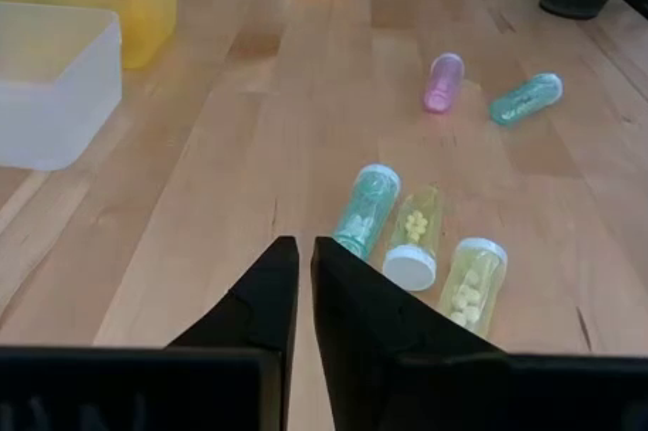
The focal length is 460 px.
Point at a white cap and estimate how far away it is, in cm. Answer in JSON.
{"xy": [410, 268], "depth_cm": 24.0}
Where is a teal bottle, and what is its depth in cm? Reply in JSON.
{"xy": [539, 91], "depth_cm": 37.3}
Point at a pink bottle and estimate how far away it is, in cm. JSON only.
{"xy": [445, 81], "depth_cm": 38.8}
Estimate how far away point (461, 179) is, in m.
0.325
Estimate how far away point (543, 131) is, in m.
0.374
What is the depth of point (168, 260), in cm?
26.4
